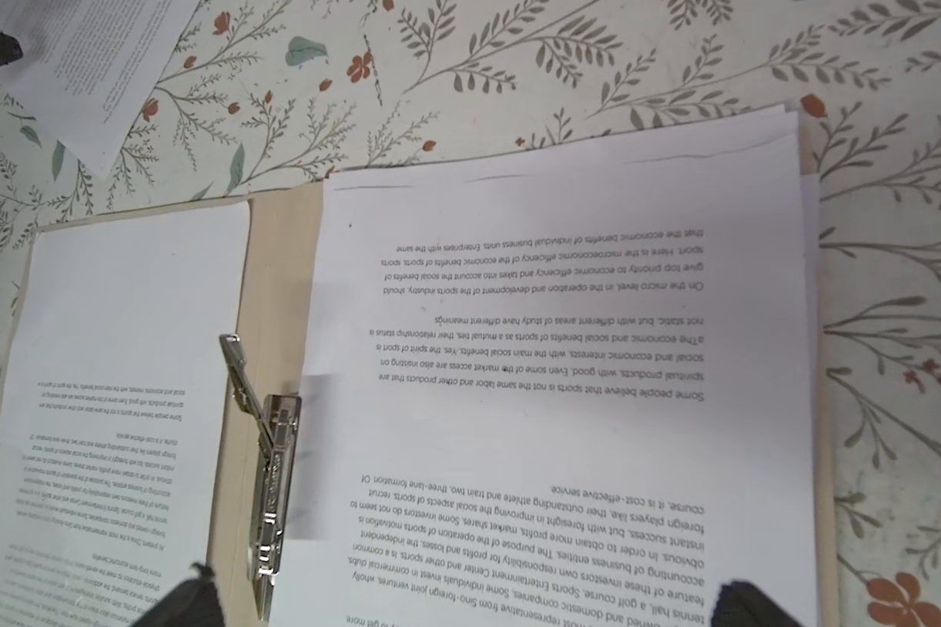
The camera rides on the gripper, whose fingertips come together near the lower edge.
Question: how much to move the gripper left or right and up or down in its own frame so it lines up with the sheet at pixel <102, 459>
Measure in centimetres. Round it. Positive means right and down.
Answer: [-22, 12]

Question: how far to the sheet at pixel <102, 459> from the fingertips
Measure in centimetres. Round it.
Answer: 31

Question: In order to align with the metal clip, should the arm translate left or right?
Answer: left

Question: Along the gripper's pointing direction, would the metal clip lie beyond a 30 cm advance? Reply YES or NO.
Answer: NO.

